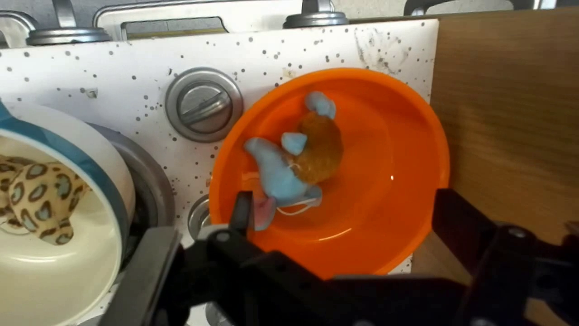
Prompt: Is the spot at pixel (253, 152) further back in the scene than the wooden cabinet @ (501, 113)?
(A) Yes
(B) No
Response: A

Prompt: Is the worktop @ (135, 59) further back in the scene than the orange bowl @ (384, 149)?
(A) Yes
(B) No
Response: B

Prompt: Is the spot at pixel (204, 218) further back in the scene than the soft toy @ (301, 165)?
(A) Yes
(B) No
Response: A

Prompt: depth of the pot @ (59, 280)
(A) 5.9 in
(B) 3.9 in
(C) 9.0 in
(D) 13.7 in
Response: C

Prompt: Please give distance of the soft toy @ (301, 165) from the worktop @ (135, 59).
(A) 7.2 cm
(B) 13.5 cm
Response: B

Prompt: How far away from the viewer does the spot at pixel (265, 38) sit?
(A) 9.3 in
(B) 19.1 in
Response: A

